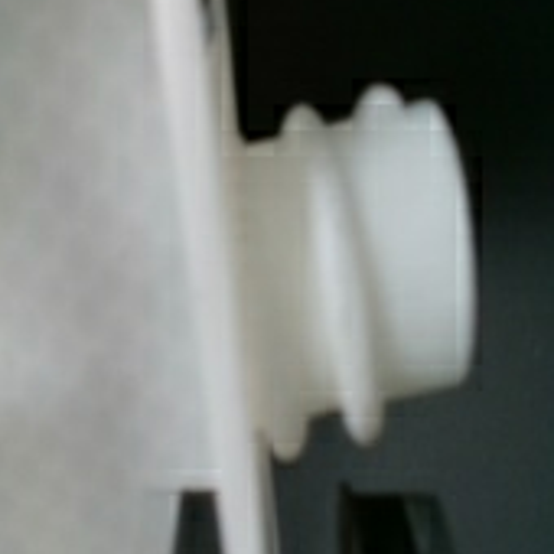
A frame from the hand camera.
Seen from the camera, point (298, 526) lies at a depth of eleven centimetres.
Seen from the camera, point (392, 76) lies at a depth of nine centimetres.
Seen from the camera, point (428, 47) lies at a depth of nine centimetres.
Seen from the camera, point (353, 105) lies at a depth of nine centimetres.
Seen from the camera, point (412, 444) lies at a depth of eleven centimetres.
